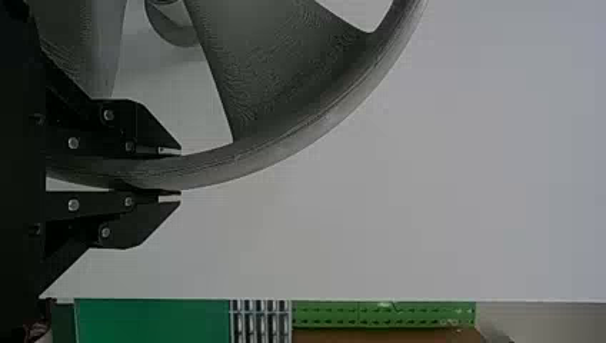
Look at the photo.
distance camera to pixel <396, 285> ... 14 inches
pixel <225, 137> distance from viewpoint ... 13 inches
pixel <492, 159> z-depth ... 13 inches
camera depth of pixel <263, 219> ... 13 inches
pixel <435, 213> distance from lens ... 13 inches
